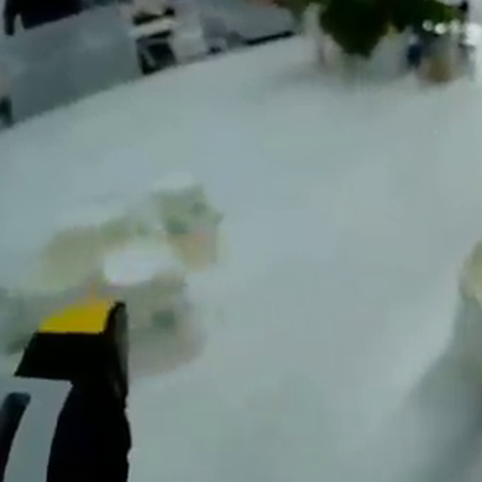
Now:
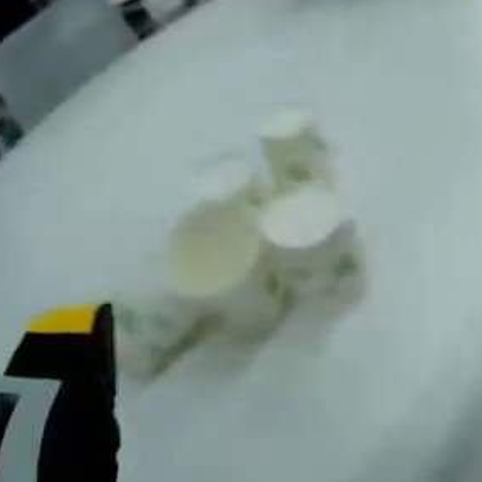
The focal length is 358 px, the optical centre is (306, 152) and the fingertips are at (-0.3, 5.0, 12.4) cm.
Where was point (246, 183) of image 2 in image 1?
[114, 220]
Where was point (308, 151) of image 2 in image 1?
[187, 211]
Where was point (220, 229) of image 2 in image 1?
[77, 250]
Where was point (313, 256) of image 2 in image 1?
[124, 294]
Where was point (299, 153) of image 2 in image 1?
[179, 210]
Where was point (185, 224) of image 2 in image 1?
[57, 239]
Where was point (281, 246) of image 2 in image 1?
[104, 277]
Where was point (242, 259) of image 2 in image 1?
[71, 278]
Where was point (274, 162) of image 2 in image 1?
[162, 212]
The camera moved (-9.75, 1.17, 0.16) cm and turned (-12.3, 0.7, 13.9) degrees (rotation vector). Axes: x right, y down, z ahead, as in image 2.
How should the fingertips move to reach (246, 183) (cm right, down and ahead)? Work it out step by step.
In image 1: (114, 220)
Lens distortion: too large to triangulate
Depth: about 24.7 cm
Right of the camera = (x - centre x) * depth / focal length = (246 - 306) * 24.7 / 358 = -4.1 cm
Down from the camera = (y - centre y) * depth / focal length = (183 - 152) * 24.7 / 358 = 2.1 cm
Offset = (right, down, depth) - fingertips = (-4.1, 2.1, 24.7) - (-0.3, 5.0, 12.4) = (-3.8, -2.9, 12.3) cm
Between the fingers? no
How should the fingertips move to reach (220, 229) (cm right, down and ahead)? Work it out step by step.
In image 1: (77, 250)
Lens distortion: too large to triangulate
Depth: about 22.8 cm
Right of the camera: about -5.6 cm
Down from the camera: about 5.0 cm
Offset = (right, down, depth) - fingertips = (-5.6, 5.0, 22.8) - (-0.3, 5.0, 12.4) = (-5.3, 0.0, 10.4) cm
Between the fingers? no
